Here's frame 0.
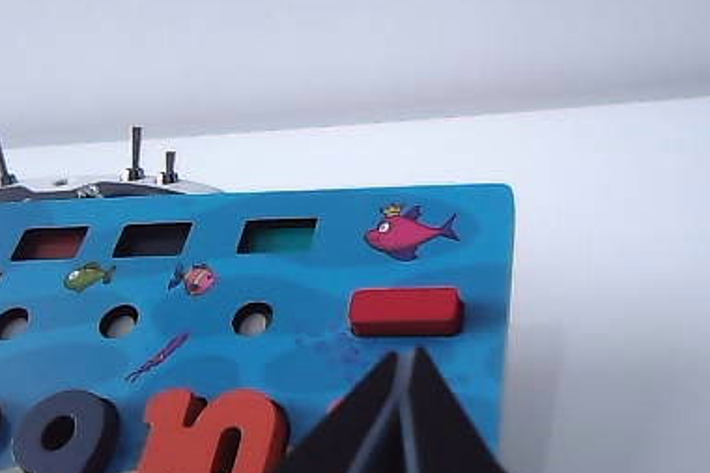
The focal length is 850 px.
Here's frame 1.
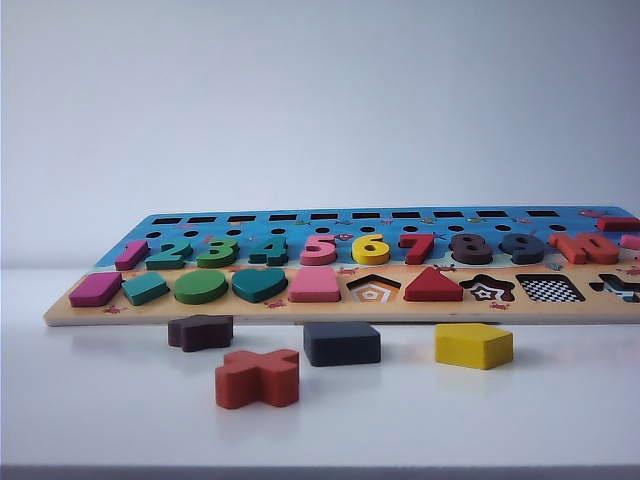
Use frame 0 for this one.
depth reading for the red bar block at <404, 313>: 24 centimetres.
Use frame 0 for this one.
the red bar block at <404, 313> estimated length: 3 centimetres.
